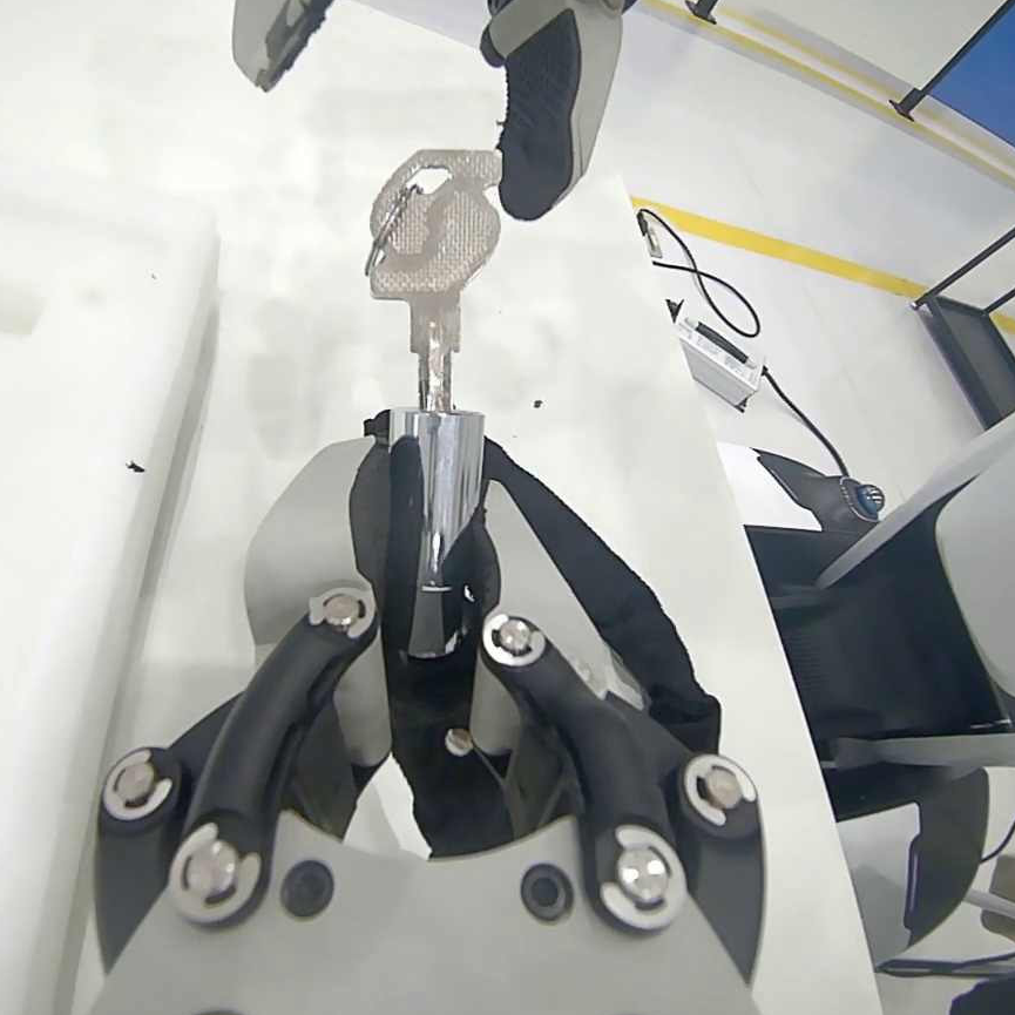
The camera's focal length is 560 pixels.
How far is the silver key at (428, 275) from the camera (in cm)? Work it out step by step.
Physical size ~ 2.1 cm
Edge pixels: (365, 269), (469, 280)
Size in pixels = sqrt((469 - 365)**2 + (280 - 269)**2) = 105 px
Depth = focal length * physical size / size in pixels = 560 * 2.1 / 105 = 11.2 cm
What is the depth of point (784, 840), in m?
0.236
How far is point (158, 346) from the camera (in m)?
0.189
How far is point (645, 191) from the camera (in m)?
1.653
